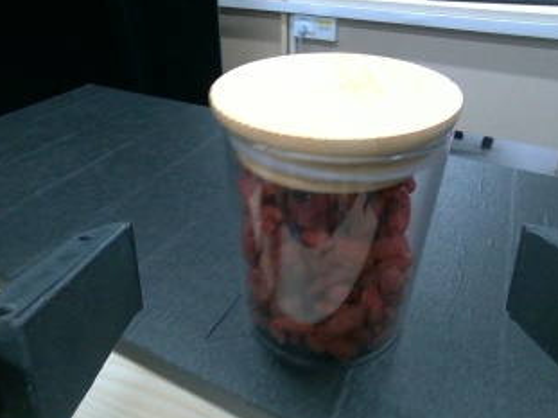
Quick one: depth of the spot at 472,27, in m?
Around 1.304 meters.

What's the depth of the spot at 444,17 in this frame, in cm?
Approximately 133.1 centimeters.

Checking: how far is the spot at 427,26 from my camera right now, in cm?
138.1 centimeters, roughly.

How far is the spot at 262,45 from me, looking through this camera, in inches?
The camera is 68.3 inches from the spot at 262,45.

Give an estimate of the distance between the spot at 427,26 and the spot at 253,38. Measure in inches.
Roughly 29.3 inches.

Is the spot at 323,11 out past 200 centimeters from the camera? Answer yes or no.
No.

